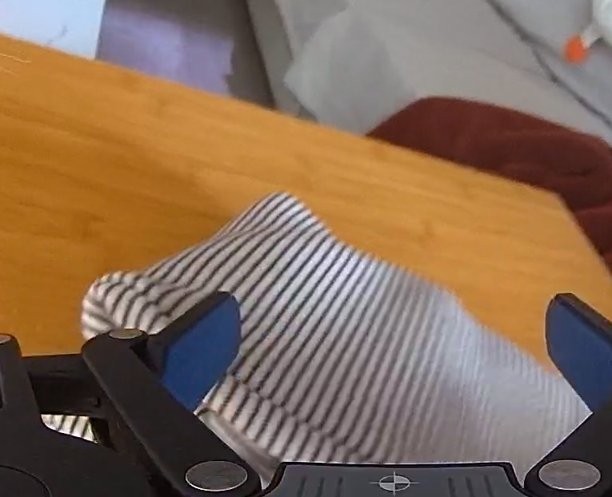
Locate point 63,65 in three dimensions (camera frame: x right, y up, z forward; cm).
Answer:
(-16.6, 11.6, 36.8)

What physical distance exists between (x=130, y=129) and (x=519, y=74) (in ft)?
3.25

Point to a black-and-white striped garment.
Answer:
[341,334]

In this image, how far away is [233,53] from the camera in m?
1.66

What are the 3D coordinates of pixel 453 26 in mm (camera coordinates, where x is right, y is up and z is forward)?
(315, 479, 1213)

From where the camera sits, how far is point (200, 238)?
32.0 cm

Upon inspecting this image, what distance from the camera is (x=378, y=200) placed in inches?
16.67

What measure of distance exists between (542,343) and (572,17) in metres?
1.28

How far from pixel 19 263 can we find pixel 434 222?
11.44 inches

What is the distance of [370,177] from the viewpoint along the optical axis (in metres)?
0.44

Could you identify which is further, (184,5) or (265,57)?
(184,5)

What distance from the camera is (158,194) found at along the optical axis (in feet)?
1.07

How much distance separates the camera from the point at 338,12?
1.12m

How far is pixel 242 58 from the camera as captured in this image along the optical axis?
1660 mm

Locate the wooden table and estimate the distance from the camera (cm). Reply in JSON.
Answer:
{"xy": [14, 172], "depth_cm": 28.7}

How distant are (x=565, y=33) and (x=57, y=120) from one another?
1384 millimetres

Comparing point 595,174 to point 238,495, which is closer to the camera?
point 238,495

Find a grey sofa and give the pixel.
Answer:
(469, 5)

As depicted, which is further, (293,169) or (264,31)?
(264,31)

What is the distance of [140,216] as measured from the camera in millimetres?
310
